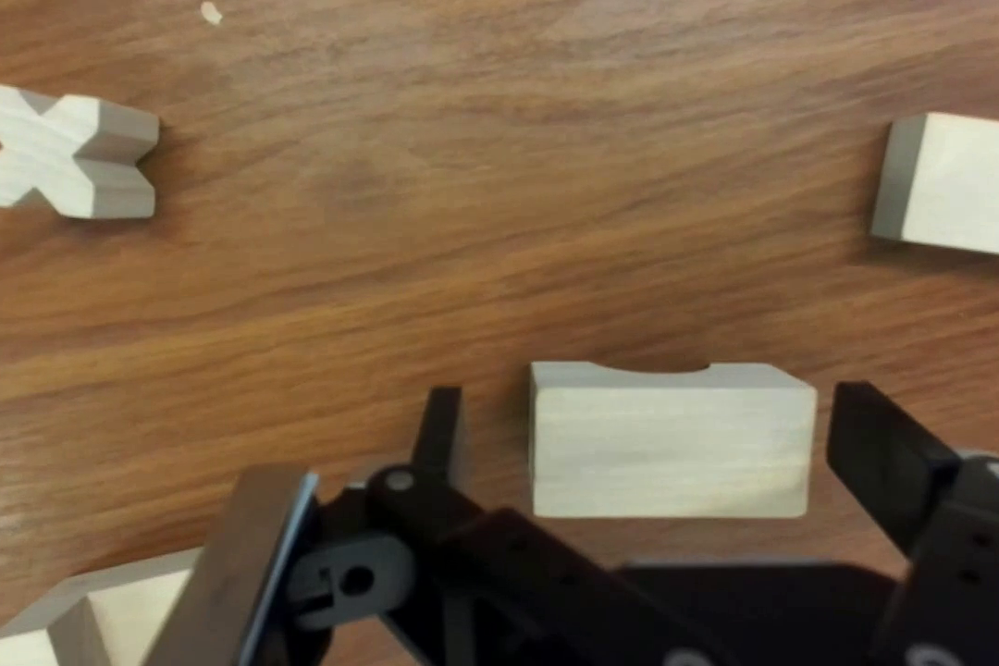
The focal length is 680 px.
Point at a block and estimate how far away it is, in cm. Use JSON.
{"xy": [671, 453], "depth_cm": 15.4}
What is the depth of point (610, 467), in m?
0.155
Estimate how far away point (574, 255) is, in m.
0.178
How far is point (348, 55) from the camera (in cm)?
16.8
